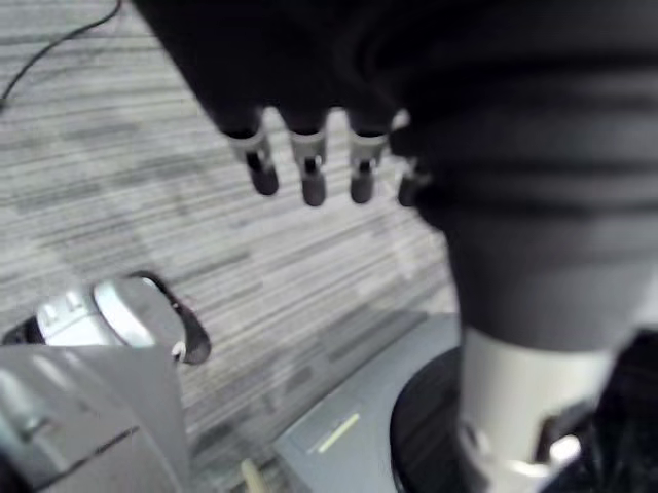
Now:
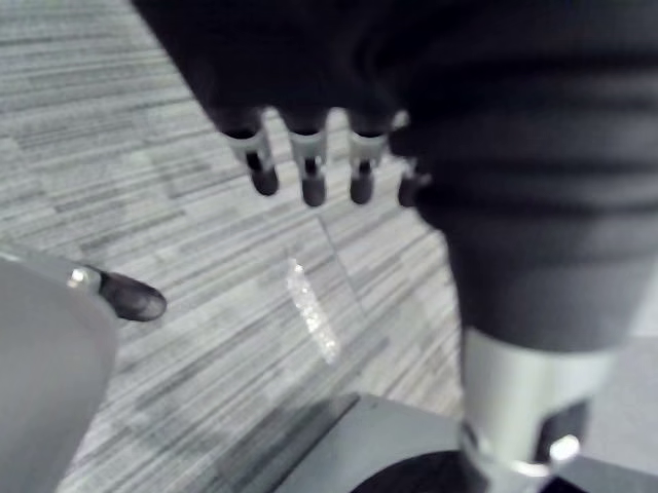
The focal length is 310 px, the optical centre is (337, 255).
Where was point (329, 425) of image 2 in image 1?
[405, 332]
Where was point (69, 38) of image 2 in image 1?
out of view
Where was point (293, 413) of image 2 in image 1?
[378, 311]
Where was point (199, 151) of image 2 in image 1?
hidden
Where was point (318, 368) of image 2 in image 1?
[399, 280]
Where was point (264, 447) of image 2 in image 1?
[355, 331]
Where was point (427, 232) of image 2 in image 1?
hidden
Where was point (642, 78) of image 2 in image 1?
on the gripper
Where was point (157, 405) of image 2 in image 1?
[283, 270]
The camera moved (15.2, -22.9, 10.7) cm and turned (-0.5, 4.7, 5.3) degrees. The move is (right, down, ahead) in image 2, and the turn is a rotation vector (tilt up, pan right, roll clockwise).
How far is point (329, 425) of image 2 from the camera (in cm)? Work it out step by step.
Same point in image 1: (405, 332)
Lens distortion: small
Without the rotation = (405, 332) rotated by (0.5, -4.7, -5.3) degrees = (385, 323)
Parallax in y = 323 - 425 = -102 px
Pixels from centre = 323 - 255 = 68 px
Depth = (focal length * move down - pixels from centre * move ahead) / parallax = (310 * (-22.9) - 68 * 10.7) / (-102) = (-7099 - 727.6) / (-102) = -7826.6 / (-102) = 76.7 cm
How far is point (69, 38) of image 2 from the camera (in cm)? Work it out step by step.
Same point in image 1: out of view, so can't triangulate
Estimated depth ~ 54.3 cm
